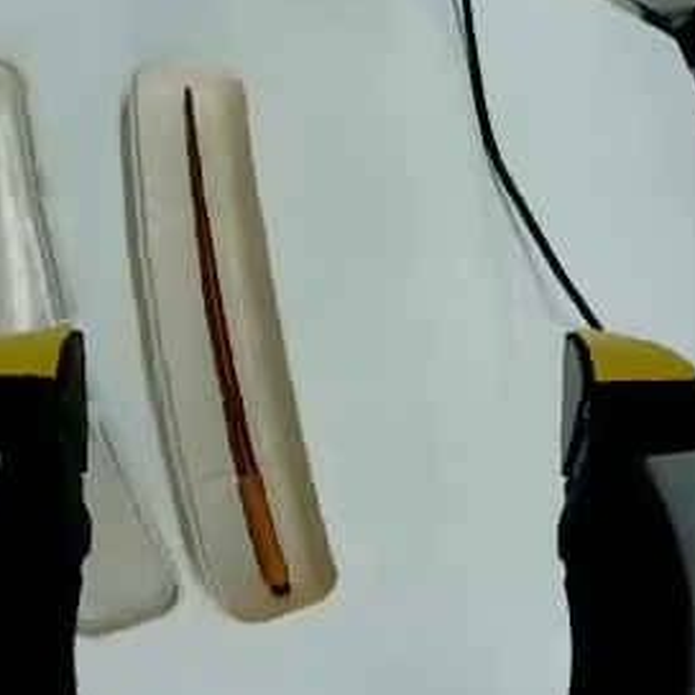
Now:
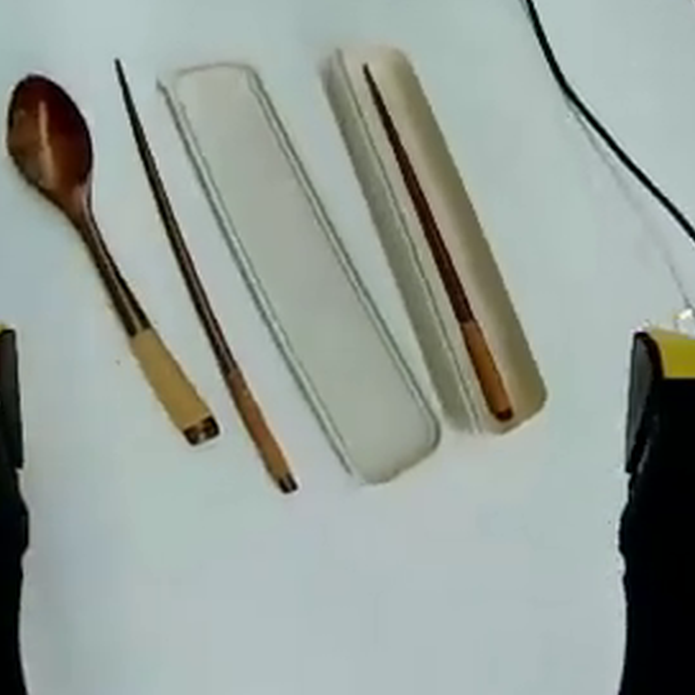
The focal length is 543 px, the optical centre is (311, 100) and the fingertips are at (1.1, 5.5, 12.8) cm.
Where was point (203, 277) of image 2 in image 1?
out of view
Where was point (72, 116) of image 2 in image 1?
out of view
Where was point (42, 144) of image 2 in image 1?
out of view
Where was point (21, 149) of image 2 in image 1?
out of view
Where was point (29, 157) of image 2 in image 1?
out of view
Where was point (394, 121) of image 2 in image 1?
[204, 169]
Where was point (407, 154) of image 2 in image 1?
[209, 217]
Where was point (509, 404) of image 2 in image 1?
[288, 578]
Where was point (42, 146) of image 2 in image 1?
out of view
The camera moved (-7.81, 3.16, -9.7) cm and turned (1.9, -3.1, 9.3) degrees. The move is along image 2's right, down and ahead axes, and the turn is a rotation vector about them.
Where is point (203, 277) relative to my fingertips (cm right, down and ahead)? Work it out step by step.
Match in image 1: out of view, so can't triangulate
Estimated depth ≈ 23.8 cm
Right of the camera ≈ -5.0 cm
Down from the camera ≈ 8.2 cm
Offset = (right, down, depth) - fingertips = (-5.0, 8.2, 23.8) - (1.1, 5.5, 12.8) = (-6.1, 2.7, 11.0) cm
Between the fingers? no
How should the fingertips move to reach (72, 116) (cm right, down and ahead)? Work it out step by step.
Match in image 1: out of view, so can't triangulate
Estimated depth ≈ 24.3 cm
Right of the camera ≈ -11.5 cm
Down from the camera ≈ 0.8 cm
Offset = (right, down, depth) - fingertips = (-11.5, 0.8, 24.3) - (1.1, 5.5, 12.8) = (-12.6, -4.7, 11.5) cm
Between the fingers? no
